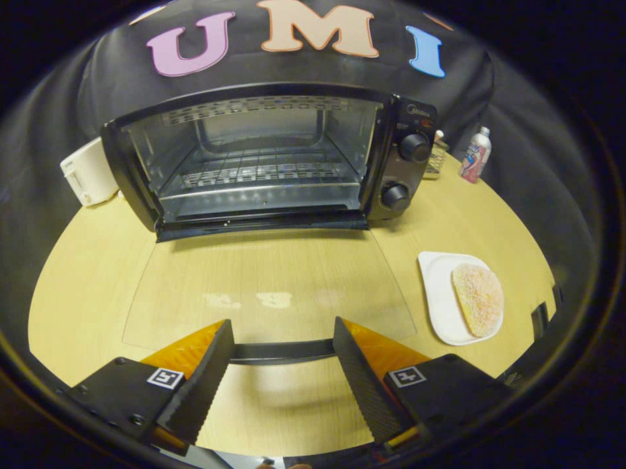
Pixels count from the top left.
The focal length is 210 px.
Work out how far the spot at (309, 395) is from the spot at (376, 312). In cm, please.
It's about 11.7 cm.
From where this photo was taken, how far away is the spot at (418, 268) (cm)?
Estimated at 25.0 cm.
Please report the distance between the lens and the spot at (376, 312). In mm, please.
Around 203 mm.
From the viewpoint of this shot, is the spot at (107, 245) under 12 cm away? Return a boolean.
false
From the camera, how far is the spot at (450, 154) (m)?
It's roughly 0.717 m from the lens.
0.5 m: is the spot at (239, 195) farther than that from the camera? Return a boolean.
false
